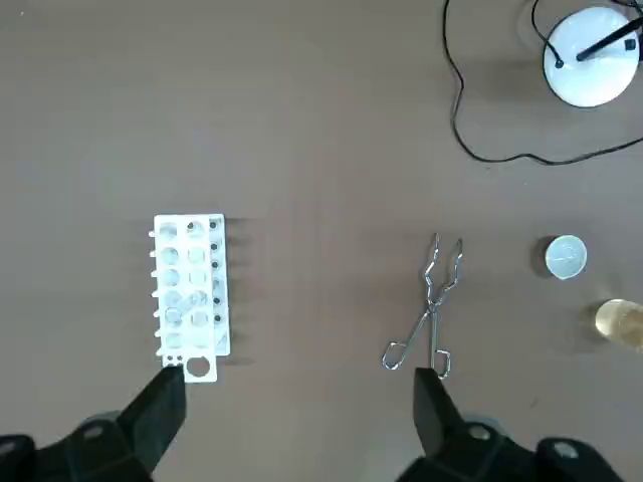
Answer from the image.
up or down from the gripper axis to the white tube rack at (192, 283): down
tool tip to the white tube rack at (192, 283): 383 mm
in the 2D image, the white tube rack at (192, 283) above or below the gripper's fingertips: above
